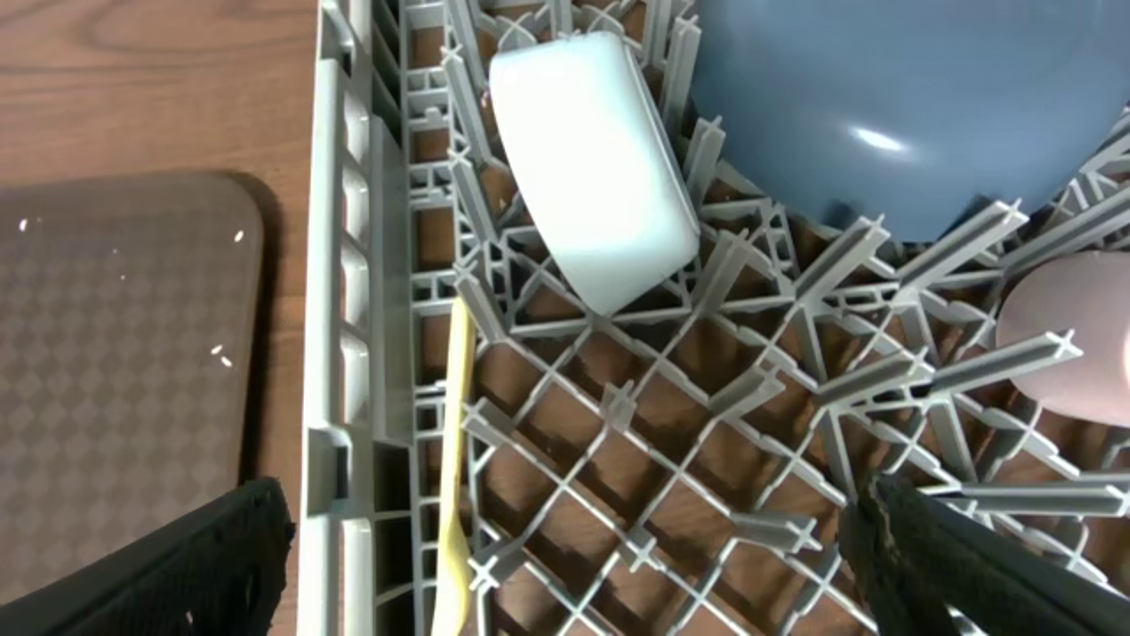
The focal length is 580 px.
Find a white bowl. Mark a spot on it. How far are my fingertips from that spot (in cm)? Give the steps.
Where the fingertips would meet: at (558, 526), depth ≈ 9.5 cm
White bowl: at (592, 168), depth ≈ 19.5 cm
Forward = object depth - fingertip depth = 19.5 - 9.5 = 10.0 cm
Right of the fingertips ≈ 1.1 cm
Down from the fingertips ≈ -8.5 cm
Straight-line distance = √(forward² + right² + down²) = √(10.0² + 1.1² + (-8.5)²) = 13.2 cm
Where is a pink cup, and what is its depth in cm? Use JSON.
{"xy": [1070, 294], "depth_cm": 24.0}
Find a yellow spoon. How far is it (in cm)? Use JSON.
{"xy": [456, 461], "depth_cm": 25.7}
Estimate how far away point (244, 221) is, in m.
0.334
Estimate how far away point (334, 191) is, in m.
0.227
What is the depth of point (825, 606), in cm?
25.8
